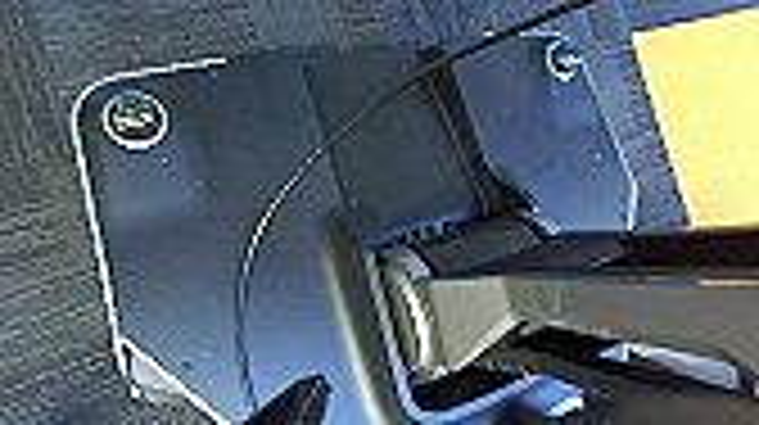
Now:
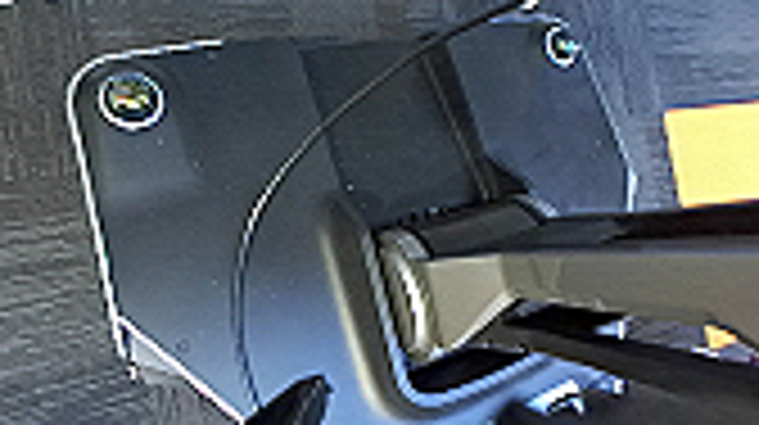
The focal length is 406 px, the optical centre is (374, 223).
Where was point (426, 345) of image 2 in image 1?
[431, 364]
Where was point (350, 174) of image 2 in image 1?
[353, 191]
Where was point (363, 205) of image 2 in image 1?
[366, 222]
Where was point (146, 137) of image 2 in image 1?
[151, 156]
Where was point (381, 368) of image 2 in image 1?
[385, 387]
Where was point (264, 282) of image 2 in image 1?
[268, 300]
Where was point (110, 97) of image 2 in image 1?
[114, 116]
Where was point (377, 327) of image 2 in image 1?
[381, 350]
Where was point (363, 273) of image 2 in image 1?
[368, 296]
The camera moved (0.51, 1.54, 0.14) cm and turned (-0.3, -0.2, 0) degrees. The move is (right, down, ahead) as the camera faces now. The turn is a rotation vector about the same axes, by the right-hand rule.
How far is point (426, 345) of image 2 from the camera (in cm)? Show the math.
Same point in image 1: (431, 364)
Lens distortion: small
Without the rotation = (431, 364) rotated by (0.3, 0.2, 0) degrees = (432, 362)
Disparity in y = 362 - 345 = 17 px
Pixels from centre = 362 - 223 = 139 px
Depth = (focal length * move down - pixels from centre * move ahead) / disparity = (406 * 1.54 - 139 * 0.14) / 17 = (625.24 - 19.46) / 17 = 605.78 / 17 = 35.6 cm
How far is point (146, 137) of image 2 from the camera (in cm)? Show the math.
Same point in image 1: (151, 156)
Lens distortion: small
Without the rotation = (151, 156) rotated by (0.3, 0.2, 0) degrees = (153, 154)
Disparity in y = 154 - 137 = 17 px
Pixels from centre = 154 - 223 = -69 px
Depth = (focal length * move down - pixels from centre * move ahead) / disparity = (406 * 1.54 - (-69) * 0.14) / 17 = (625.24 - (-9.66)) / 17 = 634.9 / 17 = 37.3 cm
